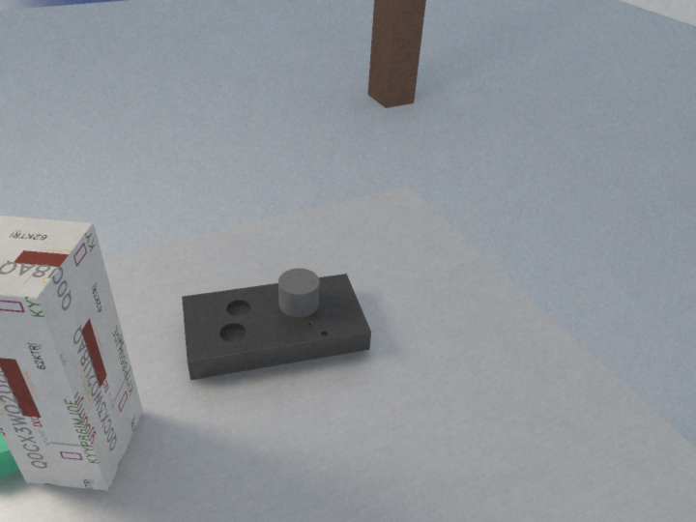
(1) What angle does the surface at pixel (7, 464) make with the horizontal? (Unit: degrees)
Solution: Approximately 90 degrees
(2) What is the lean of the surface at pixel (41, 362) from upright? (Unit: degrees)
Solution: Approximately 0 degrees
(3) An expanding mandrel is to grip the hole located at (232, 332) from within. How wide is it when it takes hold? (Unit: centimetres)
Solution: Approximately 3 cm
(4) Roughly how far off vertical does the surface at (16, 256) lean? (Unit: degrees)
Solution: Approximately 90 degrees
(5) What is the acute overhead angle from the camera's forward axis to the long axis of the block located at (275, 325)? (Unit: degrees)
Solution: Approximately 73 degrees
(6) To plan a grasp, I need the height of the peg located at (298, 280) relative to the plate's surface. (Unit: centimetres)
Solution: Approximately 4 cm
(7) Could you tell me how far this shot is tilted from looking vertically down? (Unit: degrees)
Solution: Approximately 52 degrees
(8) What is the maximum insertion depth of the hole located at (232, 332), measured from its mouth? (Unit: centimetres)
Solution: Approximately 1 cm
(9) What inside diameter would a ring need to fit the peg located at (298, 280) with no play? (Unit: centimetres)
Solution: Approximately 5 cm
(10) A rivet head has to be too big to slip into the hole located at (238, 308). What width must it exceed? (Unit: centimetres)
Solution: Approximately 3 cm
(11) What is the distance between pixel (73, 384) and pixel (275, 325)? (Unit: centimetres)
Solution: Approximately 27 cm
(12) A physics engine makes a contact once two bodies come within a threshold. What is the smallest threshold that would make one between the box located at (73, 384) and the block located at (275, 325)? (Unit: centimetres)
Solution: Approximately 6 cm
